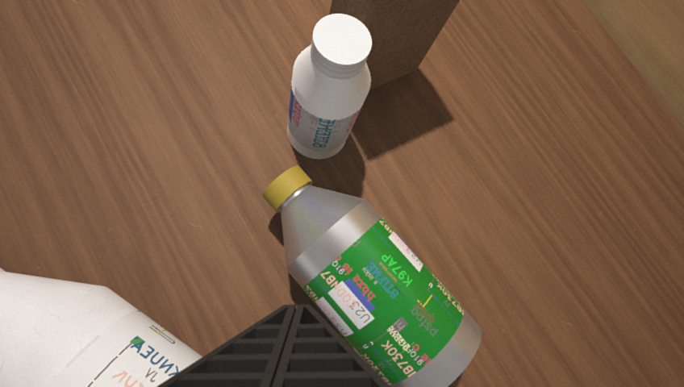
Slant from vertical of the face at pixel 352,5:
0 degrees
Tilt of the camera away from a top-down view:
20 degrees
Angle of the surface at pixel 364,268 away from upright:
83 degrees
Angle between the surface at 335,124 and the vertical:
0 degrees
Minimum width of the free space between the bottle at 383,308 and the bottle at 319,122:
2 cm
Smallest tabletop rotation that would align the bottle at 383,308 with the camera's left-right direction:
48 degrees
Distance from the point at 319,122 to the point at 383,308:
11 cm
